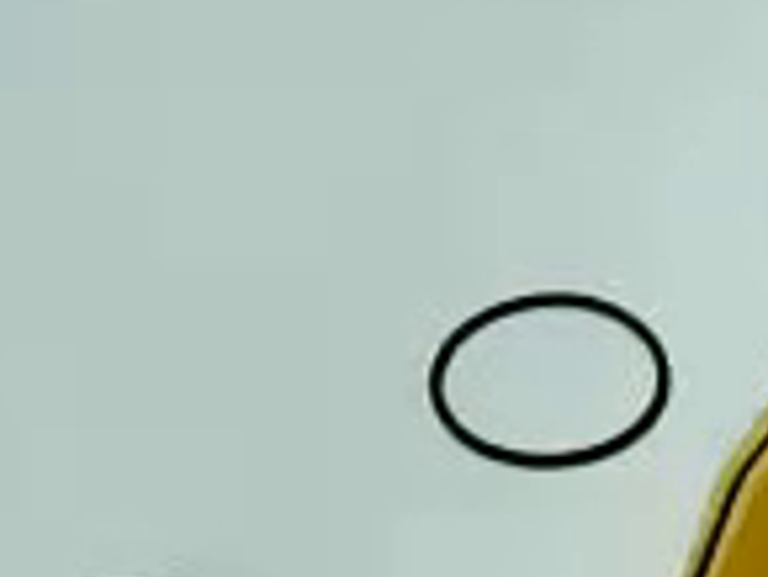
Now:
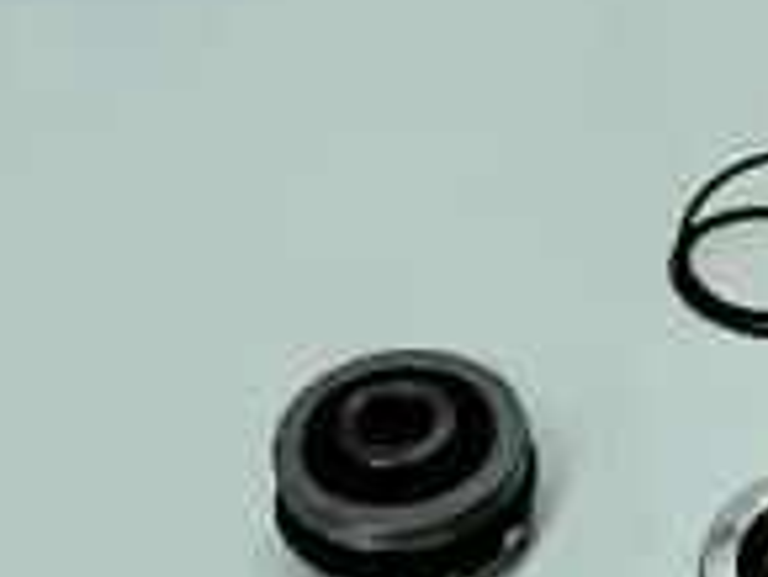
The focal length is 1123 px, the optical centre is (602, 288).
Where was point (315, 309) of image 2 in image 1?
[30, 511]
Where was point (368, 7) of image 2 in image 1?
[89, 101]
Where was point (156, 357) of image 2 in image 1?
out of view
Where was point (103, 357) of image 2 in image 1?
out of view
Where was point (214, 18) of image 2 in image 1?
out of view
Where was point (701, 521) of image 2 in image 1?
out of view
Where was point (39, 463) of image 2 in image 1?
out of view
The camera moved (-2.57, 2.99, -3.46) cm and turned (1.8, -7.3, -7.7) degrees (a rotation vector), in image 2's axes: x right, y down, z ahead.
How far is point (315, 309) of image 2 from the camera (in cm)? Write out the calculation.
Match in image 1: (30, 511)
Lens distortion: too large to triangulate
Depth by eye ≈ 23.1 cm
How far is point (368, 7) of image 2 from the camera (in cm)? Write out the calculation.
Match in image 1: (89, 101)
Lens distortion: too large to triangulate
Depth by eye ≈ 35.6 cm
